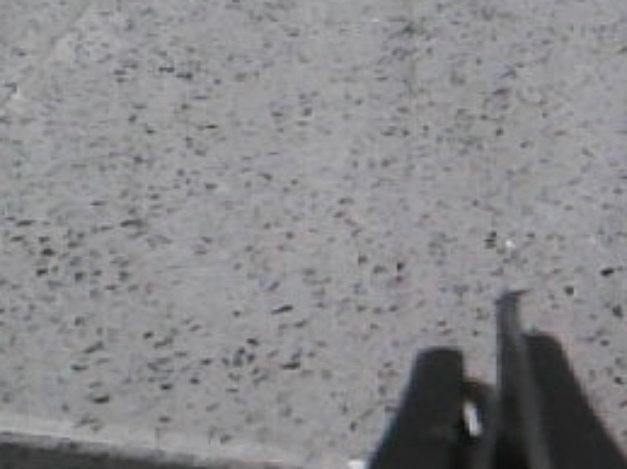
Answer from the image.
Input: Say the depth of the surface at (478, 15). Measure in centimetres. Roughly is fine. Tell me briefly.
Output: The distance between the lens and the surface at (478, 15) is 31 centimetres.
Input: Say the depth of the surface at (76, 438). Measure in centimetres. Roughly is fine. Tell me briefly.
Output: The distance between the lens and the surface at (76, 438) is 20 centimetres.
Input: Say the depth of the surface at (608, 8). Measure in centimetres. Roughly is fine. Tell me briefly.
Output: The distance between the lens and the surface at (608, 8) is 31 centimetres.
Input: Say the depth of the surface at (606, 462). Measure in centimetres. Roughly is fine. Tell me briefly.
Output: The distance between the lens and the surface at (606, 462) is 9 centimetres.
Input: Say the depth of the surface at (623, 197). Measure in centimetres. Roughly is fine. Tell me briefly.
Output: The distance between the lens and the surface at (623, 197) is 25 centimetres.
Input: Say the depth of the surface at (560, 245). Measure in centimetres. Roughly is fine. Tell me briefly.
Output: The distance between the lens and the surface at (560, 245) is 23 centimetres.
